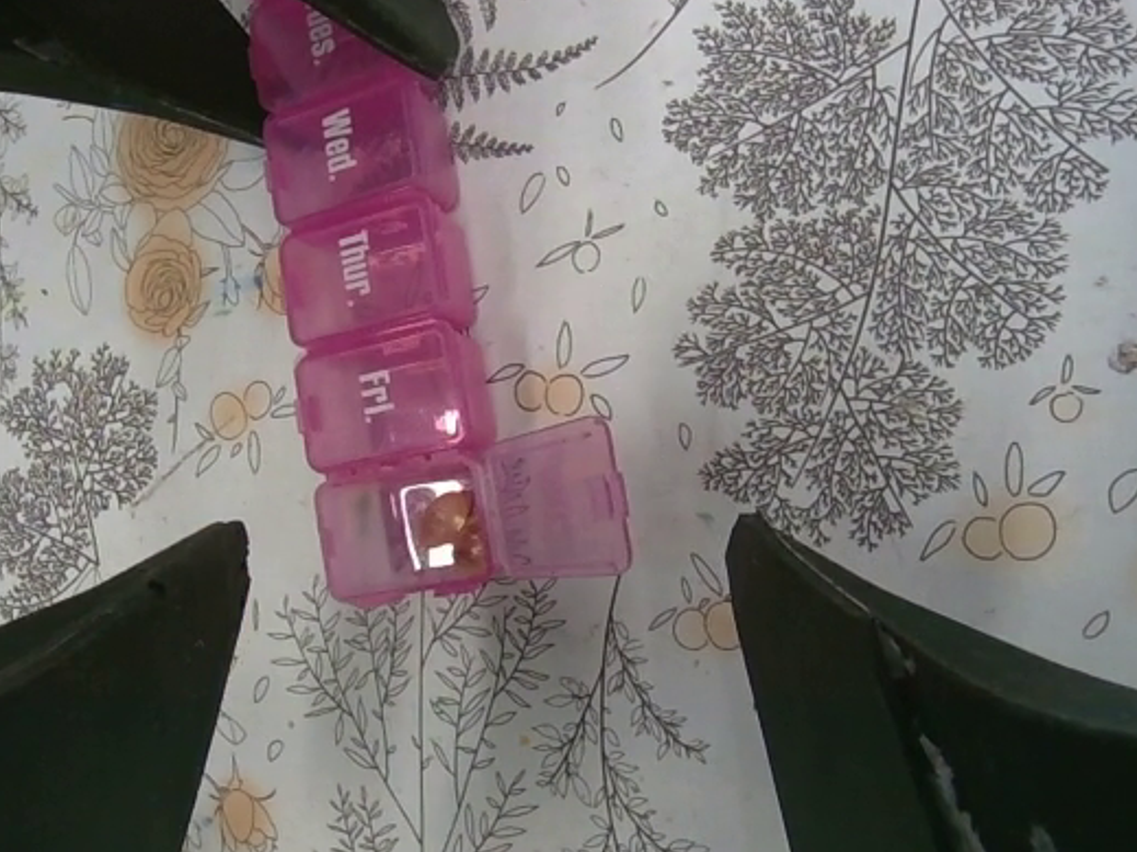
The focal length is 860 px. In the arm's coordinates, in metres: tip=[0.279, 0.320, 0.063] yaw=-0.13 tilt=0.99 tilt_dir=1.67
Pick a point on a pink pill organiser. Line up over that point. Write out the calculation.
Pink pill organiser: at (380, 263)
Spot straight below the gripper: (540, 535)
Error right in the image ≈ -0.033 m
Error up in the image ≈ 0.057 m
Image right, in the arm's axes = (cos(yaw), sin(yaw)) = (cos(-0.13), sin(-0.13)) = (0.992, -0.130)
Image up, in the arm's axes = (-sin(yaw), cos(yaw)) = (0.130, 0.992)
Move = error right × image right + error up × image up = -0.033 × (0.992, -0.130) + 0.057 × (0.130, 0.992) = (-0.025, 0.061) m
New position = tip + move = (0.279, 0.320) + (-0.025, 0.061) = (0.254, 0.381) m
Distance to move = √((-0.025)² + 0.061²) = 0.066 m
Already lined up (within 0.02 m)? 0.066 ≥ 0.02, so no
